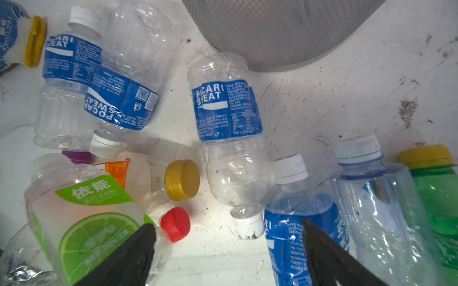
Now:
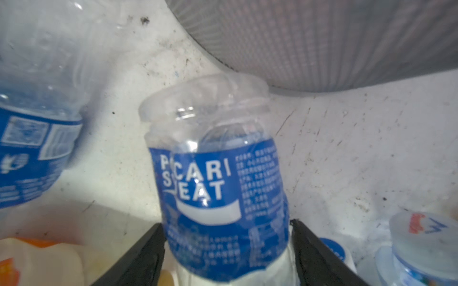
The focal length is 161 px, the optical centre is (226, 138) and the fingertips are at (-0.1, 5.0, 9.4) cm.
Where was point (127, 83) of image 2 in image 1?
[178, 74]
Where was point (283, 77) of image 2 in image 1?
[259, 58]
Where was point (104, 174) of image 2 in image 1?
[165, 123]
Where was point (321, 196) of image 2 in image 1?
[293, 135]
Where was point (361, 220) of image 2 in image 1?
[324, 151]
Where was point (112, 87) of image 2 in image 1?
[171, 77]
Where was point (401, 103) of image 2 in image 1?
[347, 71]
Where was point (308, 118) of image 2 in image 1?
[282, 85]
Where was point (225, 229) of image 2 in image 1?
[221, 111]
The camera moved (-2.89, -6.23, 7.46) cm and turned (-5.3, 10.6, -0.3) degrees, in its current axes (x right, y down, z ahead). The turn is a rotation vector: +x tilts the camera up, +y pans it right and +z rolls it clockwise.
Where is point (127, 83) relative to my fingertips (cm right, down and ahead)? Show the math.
Match in image 1: (178, 74)
Lens distortion: small, but non-square pixels can throw off triangulation
Depth by eye ≈ 11.5 cm
Right of the camera ≈ -7.1 cm
Down from the camera ≈ -3.7 cm
From the fingertips = (right, down, depth) - fingertips = (-7.1, -3.7, 11.5) - (-0.1, 5.0, 9.4) = (-7.0, -8.7, 2.1) cm
Would closing now pinch that exact spot? no
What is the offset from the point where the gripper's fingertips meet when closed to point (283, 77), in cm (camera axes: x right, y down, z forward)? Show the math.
Match in image 1: (259, 58)
Lens distortion: small
Without the rotation = (259, 58) rotated by (5.3, -10.6, 0.3) degrees = (230, 41)
Disparity in x = 230 - 283 = -53 px
Pixels from centre = 230 - 226 = 4 px
Depth = (focal length · move right - pixels from centre · move ahead) / disparity = (161 · (-2.89) - 4 · 7.46) / (-53) = (-465.29 - 29.84) / (-53) = -495.13 / (-53) = 9.3 cm
Right of the camera ≈ 3.3 cm
Down from the camera ≈ -3.3 cm
From the fingertips = (right, down, depth) - fingertips = (3.3, -3.3, 9.3) - (-0.1, 5.0, 9.4) = (3.4, -8.3, -0.1) cm
Would closing now pinch that exact spot? no
